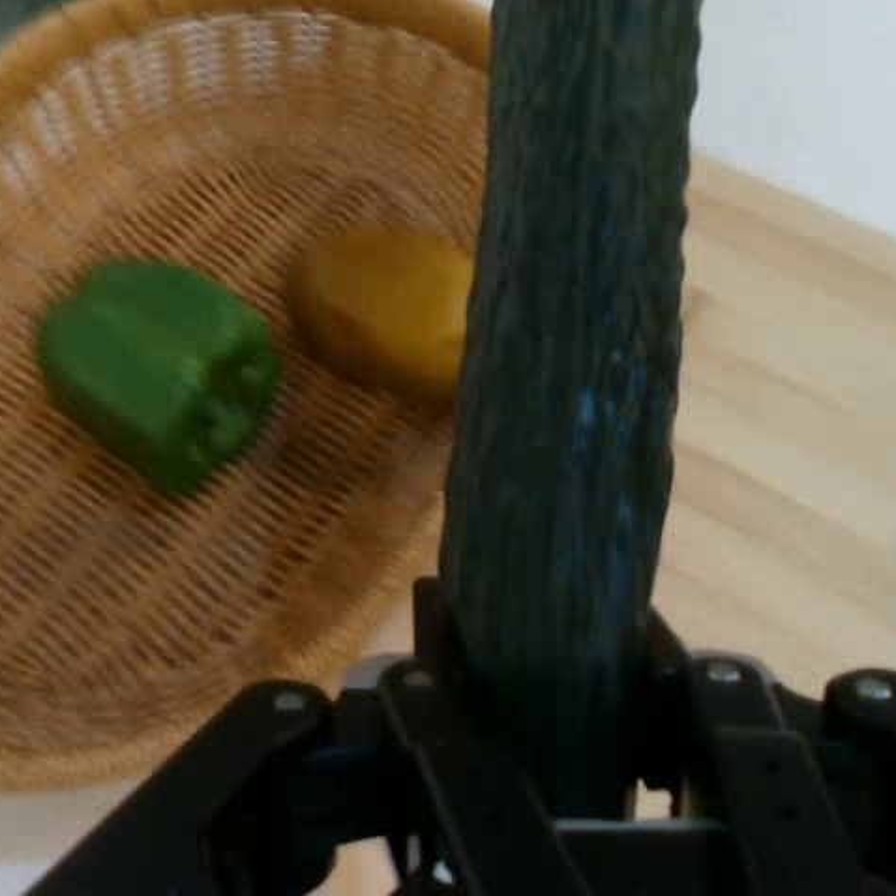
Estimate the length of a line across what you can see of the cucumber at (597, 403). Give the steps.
Physical span ≈ 2.8 cm
Endpoints: (459, 390), (676, 411)
Span in pixels = √((676 − 459)² + (411 − 390)²) = 218 px
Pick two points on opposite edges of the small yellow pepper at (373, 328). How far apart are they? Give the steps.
Physical span ≈ 5.8 cm
Endpoints: (365, 387), (387, 230)
Span in pixels = √((387 − 365)² + (387 − 230)²) = 159 px
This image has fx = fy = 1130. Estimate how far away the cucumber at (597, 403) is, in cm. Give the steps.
Depth = focal length × physical span / span in pixels = 1130 × 2.8 / 218 = 14.5 cm
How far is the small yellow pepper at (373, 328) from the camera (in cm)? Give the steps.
Depth = focal length × physical span / span in pixels = 1130 × 5.8 / 159 = 41.2 cm
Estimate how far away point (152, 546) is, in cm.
41.3
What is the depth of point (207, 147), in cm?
49.1
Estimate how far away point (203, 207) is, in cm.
48.2
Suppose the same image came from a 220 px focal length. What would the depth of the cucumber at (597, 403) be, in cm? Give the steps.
Depth = focal length × physical span / span in pixels = 220 × 2.8 / 218 = 2.8 cm
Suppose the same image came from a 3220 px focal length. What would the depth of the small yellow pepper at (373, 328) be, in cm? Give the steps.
Depth = focal length × physical span / span in pixels = 3220 × 5.8 / 159 = 117.5 cm
